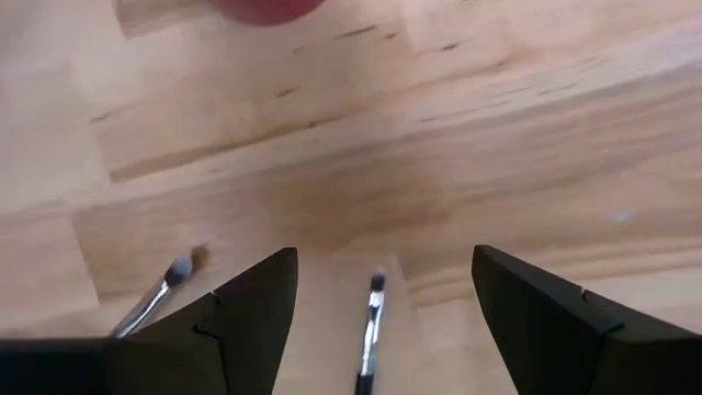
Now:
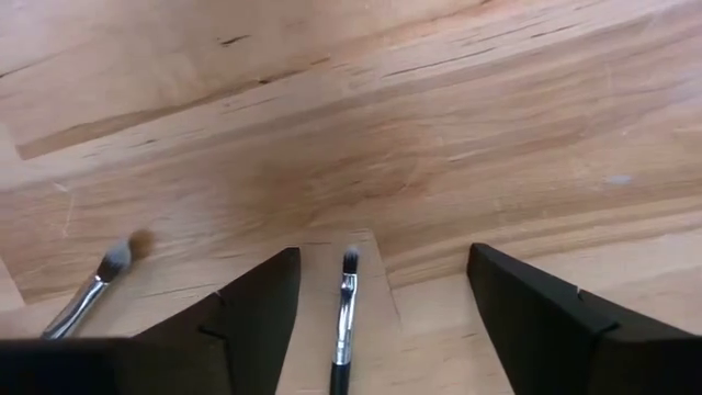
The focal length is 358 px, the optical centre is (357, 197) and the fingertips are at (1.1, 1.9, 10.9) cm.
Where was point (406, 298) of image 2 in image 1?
[428, 317]
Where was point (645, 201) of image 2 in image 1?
[645, 238]
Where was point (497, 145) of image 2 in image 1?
[507, 184]
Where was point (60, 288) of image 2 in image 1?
[130, 292]
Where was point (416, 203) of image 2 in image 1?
[437, 232]
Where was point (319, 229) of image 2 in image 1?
[352, 252]
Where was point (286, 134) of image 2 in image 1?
[328, 169]
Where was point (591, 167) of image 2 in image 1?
[594, 205]
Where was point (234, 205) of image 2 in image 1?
[281, 227]
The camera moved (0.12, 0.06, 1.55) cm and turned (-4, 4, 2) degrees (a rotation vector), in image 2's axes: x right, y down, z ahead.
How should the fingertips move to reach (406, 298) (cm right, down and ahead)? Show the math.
Match in image 1: (428, 317)
Lens distortion: small
With the camera's turn undone = (428, 317) rotated by (4, -4, -2) degrees = (405, 287)
Shift in y = 287 - 298 = -11 px
Pixels from centre = 287 - 197 = 90 px
Depth = (focal length · move down - pixels from centre · move ahead) / shift = (358 · 0.06 - 90 · 1.55) / (-11) = (21.48 - 139.5) / (-11) = -118.02 / (-11) = 10.7 cm
Right of the camera = (x - centre x) · depth / focal length = (406 - 357) · 10.7 / 358 = 1.5 cm
Down from the camera = (y - centre y) · depth / focal length = (298 - 197) · 10.7 / 358 = 3.0 cm
Offset = (right, down, depth) - fingertips = (1.5, 3.0, 10.7) - (1.1, 1.9, 10.9) = (0.4, 1.1, -0.2) cm
Between the fingers? maybe
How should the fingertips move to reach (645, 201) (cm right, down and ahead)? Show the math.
Match in image 1: (645, 238)
Lens distortion: small
With the camera's turn undone = (645, 238) rotated by (4, -4, -2) degrees = (606, 202)
Shift in x = 606 - 645 = -39 px
Pixels from centre = 606 - 357 = 249 px
Depth = (focal length · move right - pixels from centre · move ahead) / shift = (358 · 0.12 - 249 · 1.55) / (-39) = (42.96 - 385.95) / (-39) = -342.99 / (-39) = 8.8 cm
Right of the camera = (x - centre x) · depth / focal length = (645 - 357) · 8.8 / 358 = 7.1 cm
Down from the camera = (y - centre y) · depth / focal length = (201 - 197) · 8.8 / 358 = 0.1 cm
Offset = (right, down, depth) - fingertips = (7.1, 0.1, 8.8) - (1.1, 1.9, 10.9) = (6.0, -1.8, -2.1) cm
Between the fingers? no
